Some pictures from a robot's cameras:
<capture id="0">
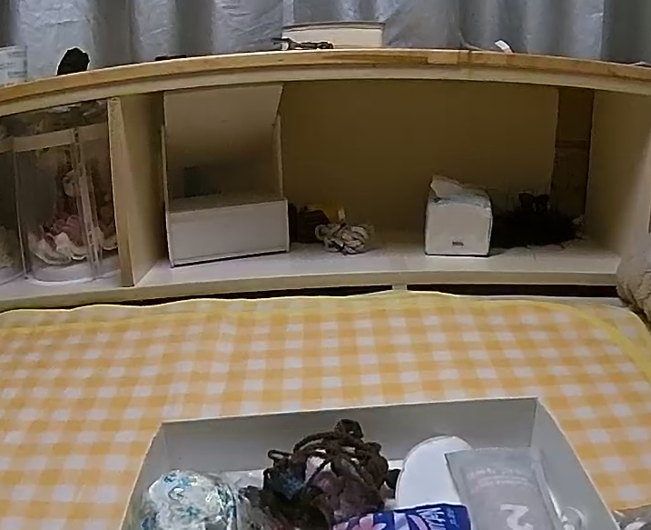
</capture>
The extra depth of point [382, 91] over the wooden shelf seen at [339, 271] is 15.1 cm.
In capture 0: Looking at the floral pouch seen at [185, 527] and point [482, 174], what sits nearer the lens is the floral pouch seen at [185, 527].
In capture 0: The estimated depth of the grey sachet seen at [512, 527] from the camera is 40.6 cm.
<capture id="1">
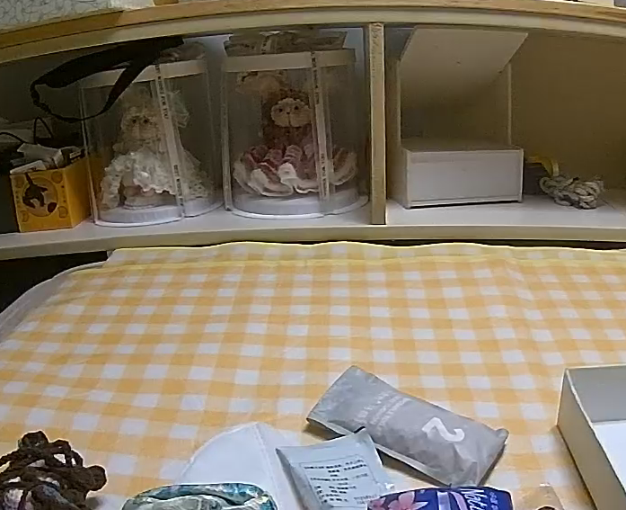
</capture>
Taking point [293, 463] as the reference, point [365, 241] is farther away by 39.9 cm.
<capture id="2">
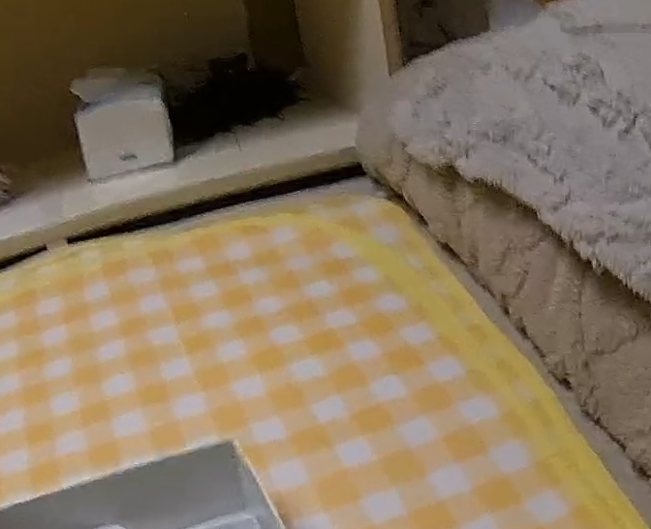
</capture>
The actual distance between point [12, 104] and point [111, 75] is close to 16.0 cm.
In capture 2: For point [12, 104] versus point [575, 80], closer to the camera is point [575, 80].
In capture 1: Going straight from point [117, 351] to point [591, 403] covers 41.5 cm.
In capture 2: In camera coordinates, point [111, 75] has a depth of 71.0 cm.
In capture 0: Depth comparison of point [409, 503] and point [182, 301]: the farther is point [182, 301].
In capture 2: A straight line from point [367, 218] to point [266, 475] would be 27.7 cm long.
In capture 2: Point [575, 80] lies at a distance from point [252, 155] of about 37.6 cm.
